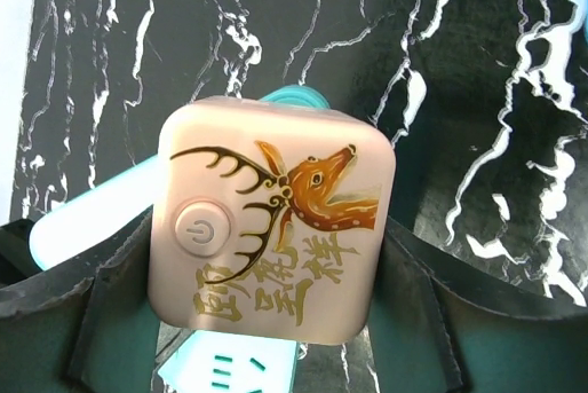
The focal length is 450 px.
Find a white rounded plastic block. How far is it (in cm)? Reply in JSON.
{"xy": [301, 177], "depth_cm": 10.5}
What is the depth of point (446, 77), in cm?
20.9
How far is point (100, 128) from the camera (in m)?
0.350
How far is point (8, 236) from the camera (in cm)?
22.1
